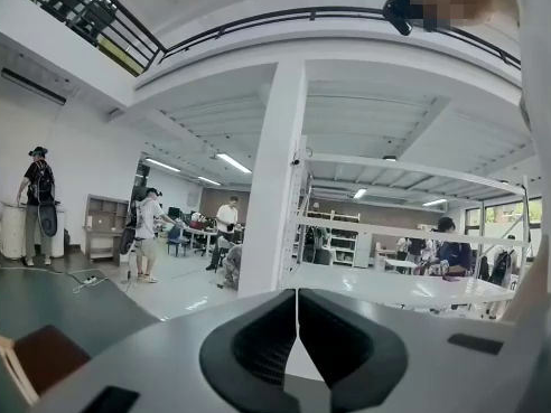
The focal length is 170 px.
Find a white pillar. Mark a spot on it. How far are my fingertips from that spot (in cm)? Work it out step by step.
Where the fingertips would meet: pixel (305, 285), depth ≈ 11.0 cm
White pillar: pixel (273, 184), depth ≈ 100.3 cm
Ahead = object depth − fingertip depth = 100.3 − 11.0 = 89.3 cm
Right of the fingertips ≈ -12.9 cm
Down from the fingertips ≈ -19.5 cm
Total distance = √(ahead² + right² + down²) = √(89.3² + (-12.9)² + (-19.5)²) = 92.3 cm
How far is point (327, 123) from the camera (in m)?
2.32
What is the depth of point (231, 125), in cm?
267.8
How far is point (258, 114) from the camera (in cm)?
230.1
